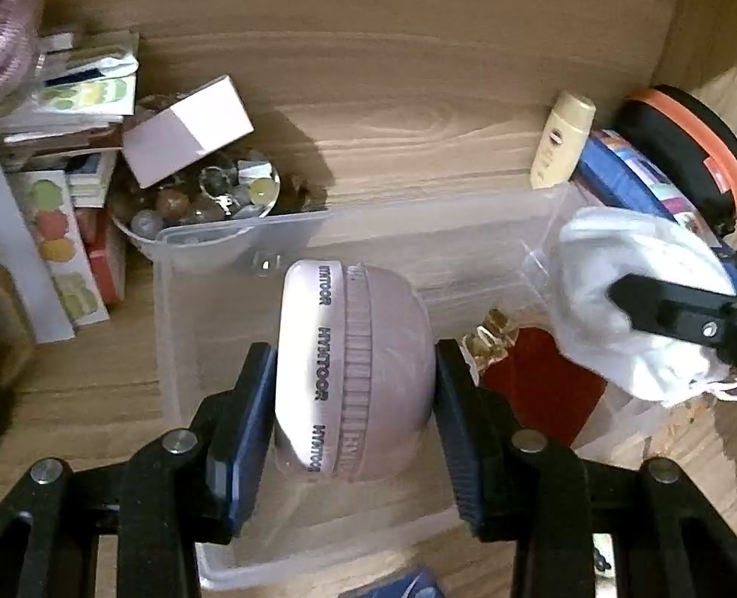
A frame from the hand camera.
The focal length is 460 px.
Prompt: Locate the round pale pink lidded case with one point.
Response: (353, 376)

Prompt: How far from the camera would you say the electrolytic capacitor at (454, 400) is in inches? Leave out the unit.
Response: electrolytic capacitor not found

